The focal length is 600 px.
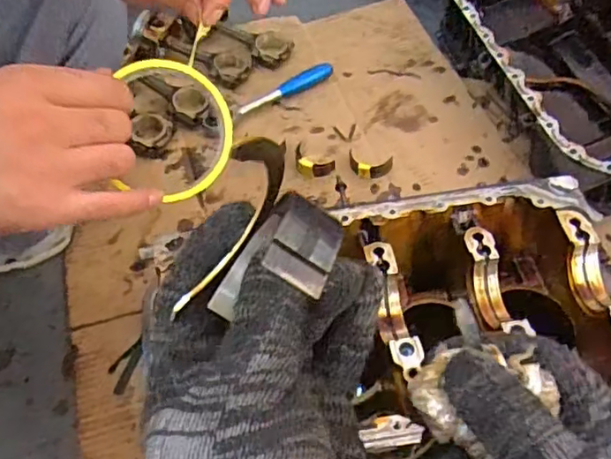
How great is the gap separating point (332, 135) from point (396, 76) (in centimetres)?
16.6

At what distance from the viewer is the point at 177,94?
0.977m

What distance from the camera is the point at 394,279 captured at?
543 millimetres

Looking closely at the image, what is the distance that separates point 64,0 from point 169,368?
1.497ft

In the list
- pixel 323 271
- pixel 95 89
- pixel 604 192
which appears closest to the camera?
pixel 323 271

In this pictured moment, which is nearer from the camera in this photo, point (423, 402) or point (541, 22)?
point (423, 402)

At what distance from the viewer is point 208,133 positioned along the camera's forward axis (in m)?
0.958

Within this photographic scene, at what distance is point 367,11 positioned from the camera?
110.1 cm

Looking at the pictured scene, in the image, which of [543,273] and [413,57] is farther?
[413,57]

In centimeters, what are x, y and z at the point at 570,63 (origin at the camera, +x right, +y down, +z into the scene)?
(43.6, -27.3, 98.3)

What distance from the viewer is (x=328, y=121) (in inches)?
37.88

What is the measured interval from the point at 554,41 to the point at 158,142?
67.4 cm

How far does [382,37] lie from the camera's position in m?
1.057

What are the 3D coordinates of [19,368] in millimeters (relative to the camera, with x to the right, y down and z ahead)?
(-353, 172, 740)

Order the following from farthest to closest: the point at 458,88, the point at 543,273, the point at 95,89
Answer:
the point at 458,88 → the point at 543,273 → the point at 95,89

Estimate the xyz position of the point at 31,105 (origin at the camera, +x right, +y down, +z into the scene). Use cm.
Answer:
(-14.1, -6.4, 30.8)

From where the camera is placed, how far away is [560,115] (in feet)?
3.294

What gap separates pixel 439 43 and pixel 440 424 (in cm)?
90.6

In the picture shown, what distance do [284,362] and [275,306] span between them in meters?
0.021

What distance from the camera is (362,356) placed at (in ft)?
0.802

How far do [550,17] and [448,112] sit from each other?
27.0cm

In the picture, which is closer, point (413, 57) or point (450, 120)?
point (450, 120)

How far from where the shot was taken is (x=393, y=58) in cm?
102.3
